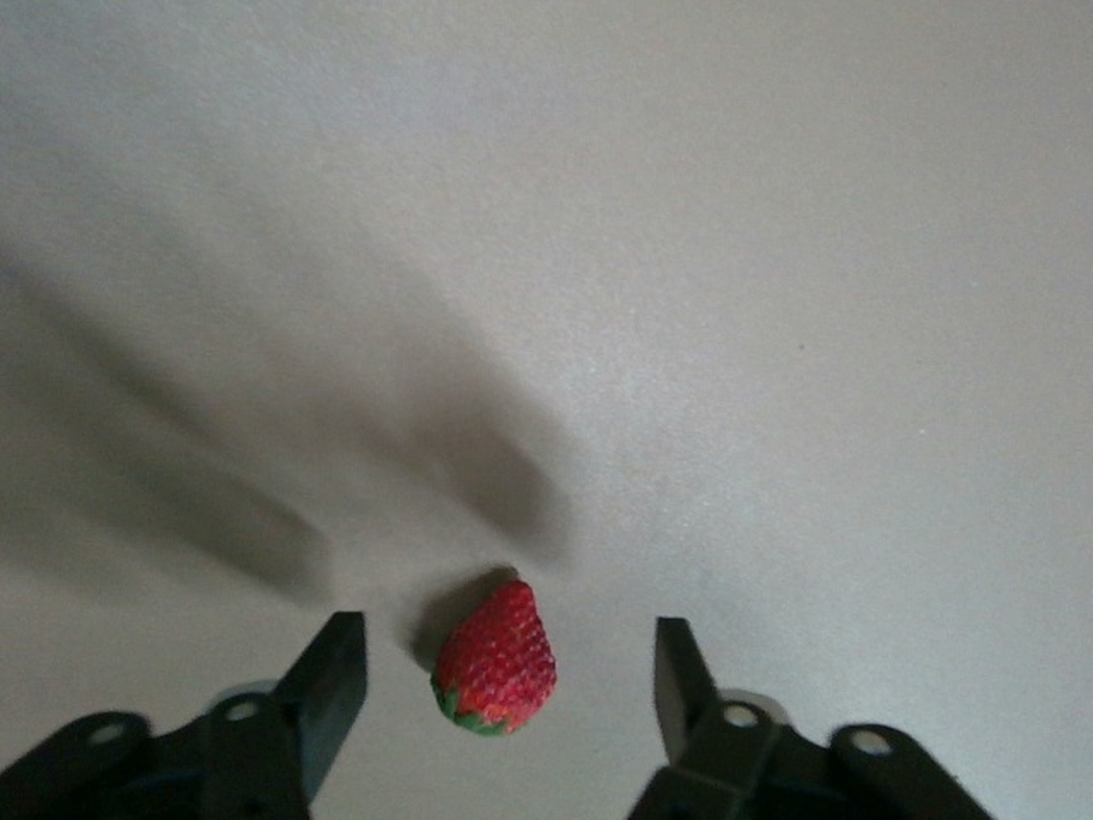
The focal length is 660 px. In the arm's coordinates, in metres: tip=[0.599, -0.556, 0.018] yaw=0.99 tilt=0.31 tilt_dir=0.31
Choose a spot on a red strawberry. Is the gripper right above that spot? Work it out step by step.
Red strawberry: at (496, 675)
Where the gripper would land: (507, 658)
Error right in the picture ≈ -0.004 m
Error up in the picture ≈ -0.004 m
Picture right, in the arm's axes = (cos(yaw), sin(yaw)) = (cos(0.99), sin(0.99)) = (0.549, 0.836)
Picture up, in the arm's axes = (-sin(yaw), cos(yaw)) = (-0.836, 0.549)
Move = error right · picture right + error up · picture up = -0.004 · (0.549, 0.836) + (-0.004) · (-0.836, 0.549) = (0.001, -0.006) m
Target = tip + move = (0.599, -0.556) + (0.001, -0.006) = (0.600, -0.562) m
Distance to move = √(0.001² + (-0.006)²) = 0.006 m
Lined up (within 0.02 m)? 0.006 < 0.02, so yes
